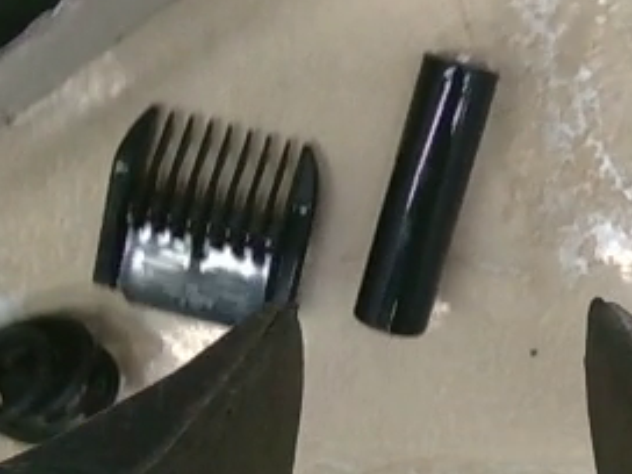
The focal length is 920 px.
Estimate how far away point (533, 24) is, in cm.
21.5
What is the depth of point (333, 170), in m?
0.22
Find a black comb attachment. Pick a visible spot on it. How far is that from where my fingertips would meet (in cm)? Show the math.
Where the fingertips would meet: pixel (442, 324), depth ≈ 14.9 cm
Black comb attachment: pixel (212, 200), depth ≈ 21.7 cm
Forward = object depth − fingertip depth = 21.7 − 14.9 = 6.8 cm
Right of the fingertips ≈ -5.5 cm
Down from the fingertips ≈ -2.1 cm
Distance = √(forward² + right² + down²) = √(6.8² + (-5.5)² + (-2.1)²) = 9.0 cm
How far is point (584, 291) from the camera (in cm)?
22.9
